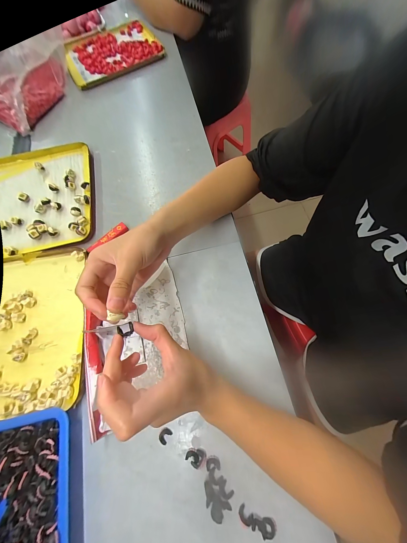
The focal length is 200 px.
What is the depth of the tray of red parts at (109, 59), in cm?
54.5
